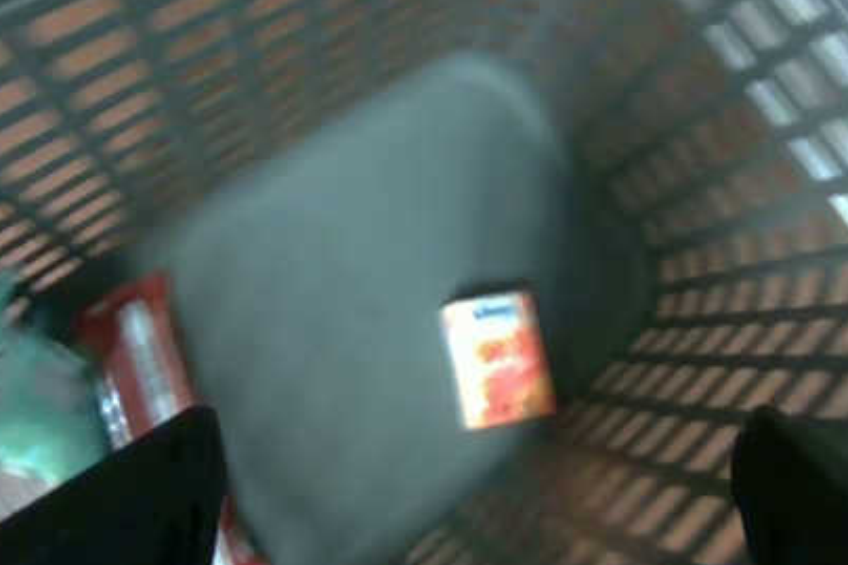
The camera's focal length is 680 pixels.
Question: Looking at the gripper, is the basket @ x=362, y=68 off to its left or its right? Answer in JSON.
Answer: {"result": "left"}

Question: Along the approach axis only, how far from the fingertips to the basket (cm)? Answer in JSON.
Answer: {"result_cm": 31.2}

